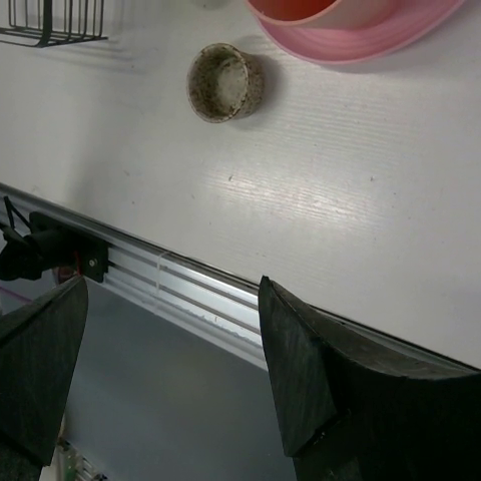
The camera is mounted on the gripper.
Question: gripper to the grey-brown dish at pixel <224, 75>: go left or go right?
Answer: Right

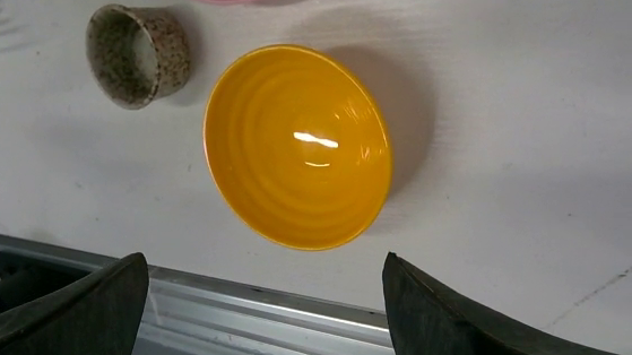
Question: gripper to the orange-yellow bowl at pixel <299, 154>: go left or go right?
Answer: Right

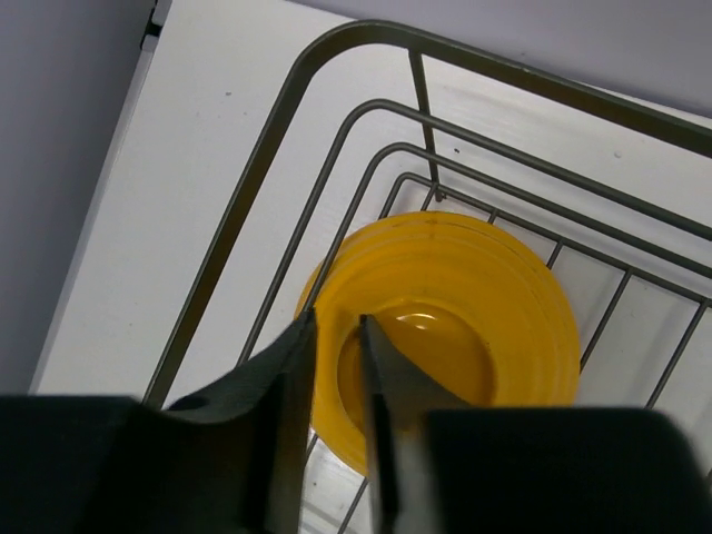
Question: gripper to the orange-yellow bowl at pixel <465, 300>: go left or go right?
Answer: Right

